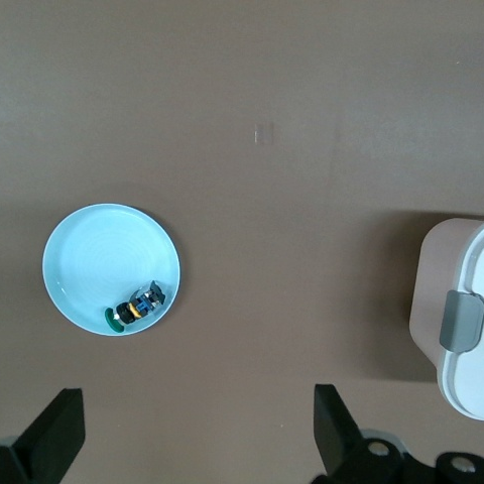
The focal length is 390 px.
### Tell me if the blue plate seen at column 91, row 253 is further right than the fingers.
Nope

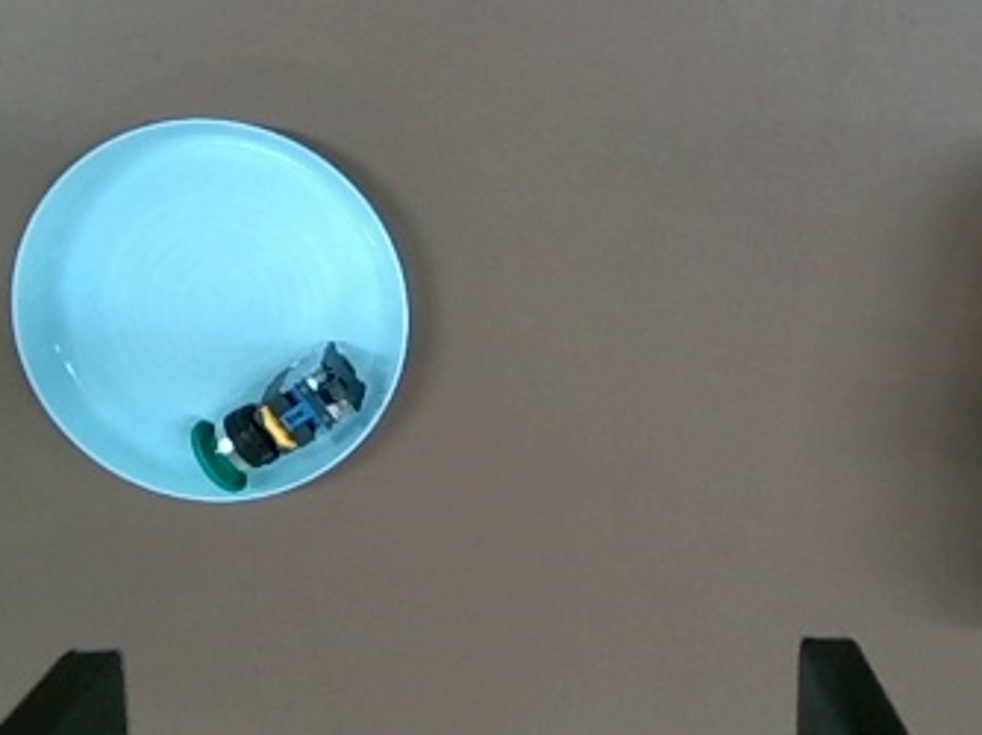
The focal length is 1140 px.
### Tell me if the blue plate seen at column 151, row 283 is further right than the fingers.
Nope

